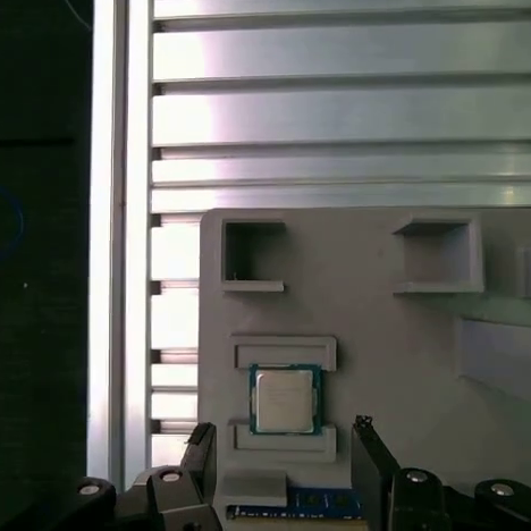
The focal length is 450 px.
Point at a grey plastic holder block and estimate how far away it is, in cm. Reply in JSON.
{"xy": [252, 350], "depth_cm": 24.2}
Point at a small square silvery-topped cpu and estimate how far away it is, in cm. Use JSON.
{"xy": [285, 392], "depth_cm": 23.5}
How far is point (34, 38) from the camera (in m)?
1.173
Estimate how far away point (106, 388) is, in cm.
26.0
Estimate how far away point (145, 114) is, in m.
0.269
